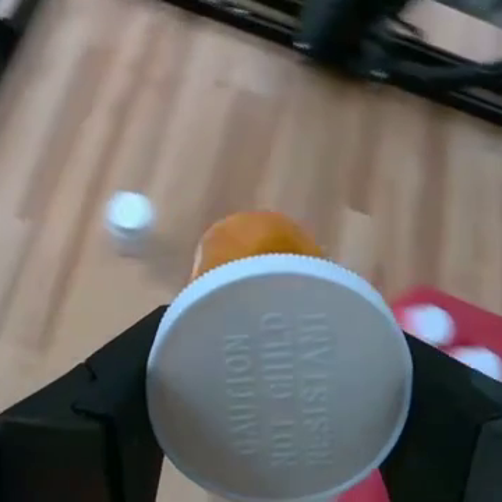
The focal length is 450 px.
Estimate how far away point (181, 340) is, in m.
0.072
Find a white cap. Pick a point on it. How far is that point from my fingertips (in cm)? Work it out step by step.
Where the fingertips would meet: pixel (270, 333), depth ~ 11.0 cm
White cap: pixel (279, 384), depth ~ 7.3 cm
Forward = object depth - fingertip depth = 7.3 - 11.0 = -3.7 cm
Right of the fingertips ~ -0.2 cm
Down from the fingertips ~ 0.2 cm
Distance = sqrt(forward**2 + right**2 + down**2) = sqrt((-3.7)**2 + (-0.2)**2 + 0.2**2) = 3.7 cm
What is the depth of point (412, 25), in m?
0.641
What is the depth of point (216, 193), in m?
0.502
